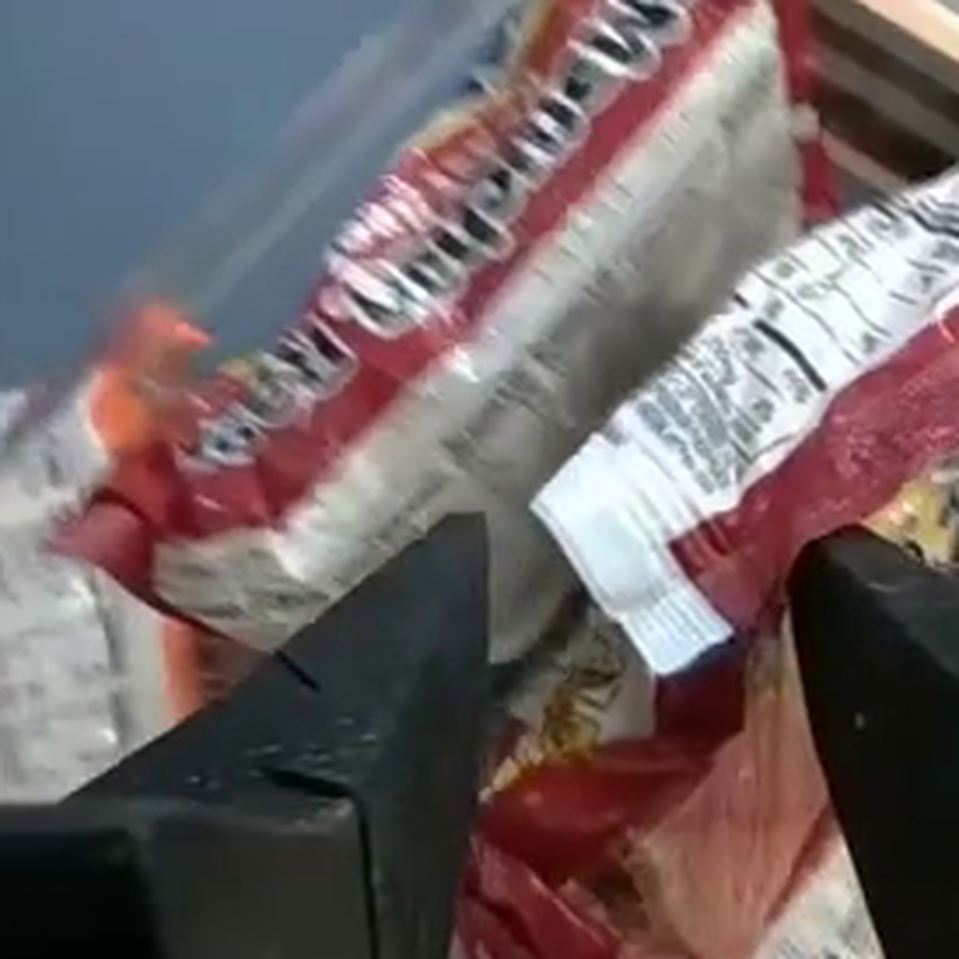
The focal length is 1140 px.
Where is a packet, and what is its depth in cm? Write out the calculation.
Location: (586, 197)
Edges: (251, 641), (803, 3)
Size in pixels = sqrt((803 - 251)**2 + (641 - 3)**2) = 844 px
Physical size ~ 10.7 cm
Depth = focal length * physical size / size in pixels = 1140 * 10.7 / 844 = 14.5 cm
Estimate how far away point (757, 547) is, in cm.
10.4
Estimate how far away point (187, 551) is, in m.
0.133
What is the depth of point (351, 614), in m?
0.081
